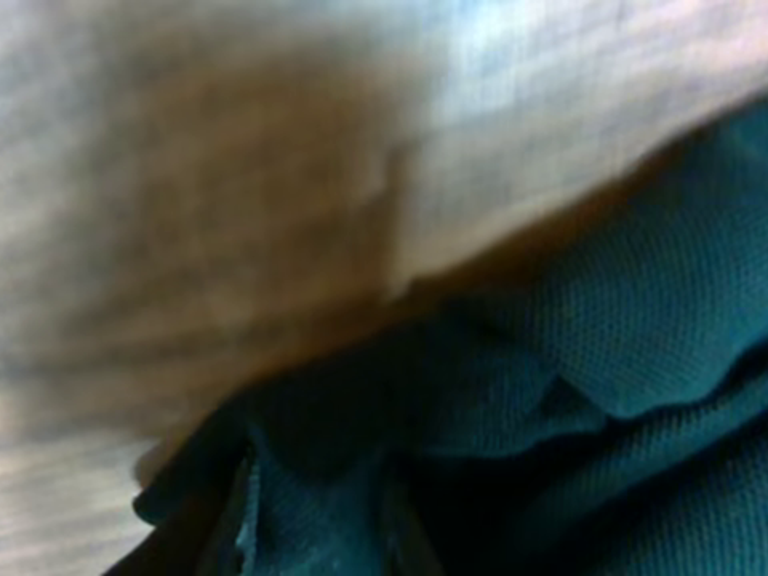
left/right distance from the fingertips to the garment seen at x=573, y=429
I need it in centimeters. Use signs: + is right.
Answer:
4.4
